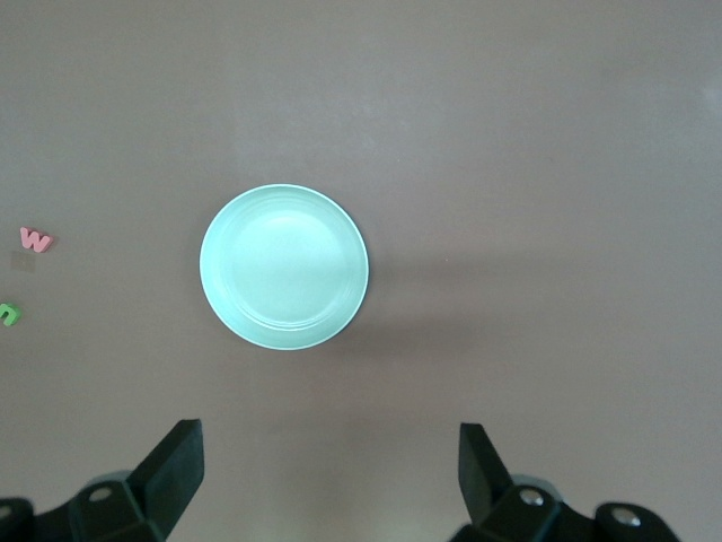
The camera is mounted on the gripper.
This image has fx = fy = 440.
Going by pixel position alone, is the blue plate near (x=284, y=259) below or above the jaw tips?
above
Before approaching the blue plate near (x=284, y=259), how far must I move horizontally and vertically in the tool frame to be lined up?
left 8.2cm / up 3.3cm
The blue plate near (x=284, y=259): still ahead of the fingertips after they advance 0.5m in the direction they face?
no
